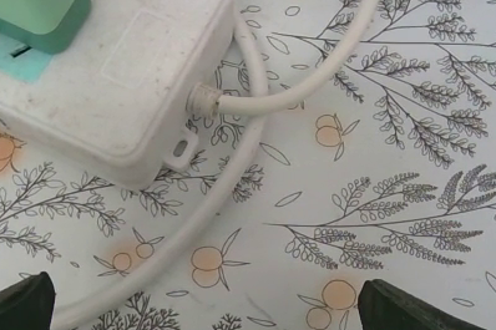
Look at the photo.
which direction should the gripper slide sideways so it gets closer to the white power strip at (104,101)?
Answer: left
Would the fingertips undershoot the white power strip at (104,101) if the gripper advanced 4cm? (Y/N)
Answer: Y
